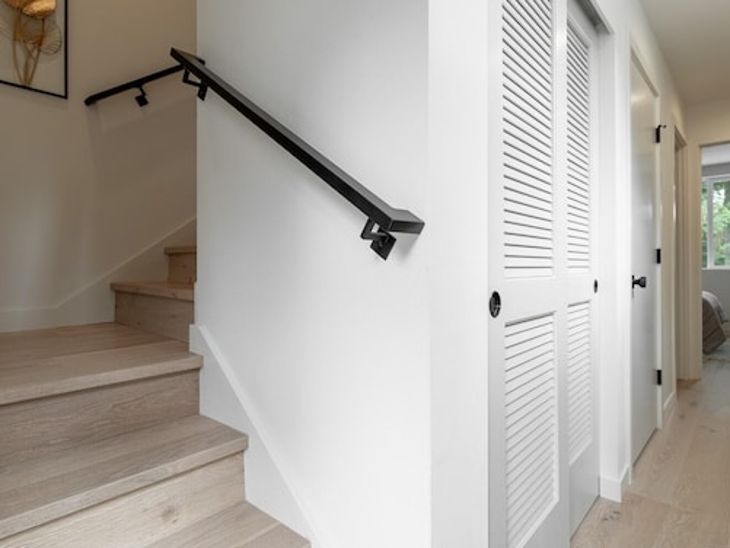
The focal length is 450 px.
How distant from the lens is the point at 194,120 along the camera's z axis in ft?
8.64

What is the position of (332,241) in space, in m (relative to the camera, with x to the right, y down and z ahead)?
(-0.07, -0.07, 0.99)

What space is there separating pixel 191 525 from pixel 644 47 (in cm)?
301

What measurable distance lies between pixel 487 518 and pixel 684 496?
4.78ft

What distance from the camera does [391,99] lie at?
34.8 inches

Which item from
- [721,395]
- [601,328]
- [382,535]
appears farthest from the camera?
[721,395]

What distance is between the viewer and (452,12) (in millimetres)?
887

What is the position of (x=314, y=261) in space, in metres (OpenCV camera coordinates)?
(-0.12, -0.03, 1.04)

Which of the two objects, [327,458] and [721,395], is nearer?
[327,458]

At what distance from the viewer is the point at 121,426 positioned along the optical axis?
1.23m

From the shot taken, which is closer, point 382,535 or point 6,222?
point 382,535

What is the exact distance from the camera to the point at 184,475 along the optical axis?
3.62 feet

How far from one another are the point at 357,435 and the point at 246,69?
1.02 metres

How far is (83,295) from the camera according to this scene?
2163 millimetres

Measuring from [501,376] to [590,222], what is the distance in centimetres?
112

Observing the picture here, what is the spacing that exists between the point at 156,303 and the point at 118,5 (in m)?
1.58

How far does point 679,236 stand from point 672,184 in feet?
2.99

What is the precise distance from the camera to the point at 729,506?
6.01 feet

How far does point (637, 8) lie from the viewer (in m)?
2.36

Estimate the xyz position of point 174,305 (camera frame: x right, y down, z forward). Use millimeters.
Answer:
(-730, 120, 1730)

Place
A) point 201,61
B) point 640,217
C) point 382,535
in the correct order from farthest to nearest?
point 640,217
point 201,61
point 382,535

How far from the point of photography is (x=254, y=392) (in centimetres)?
123

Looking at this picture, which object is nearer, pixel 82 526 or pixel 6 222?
pixel 82 526
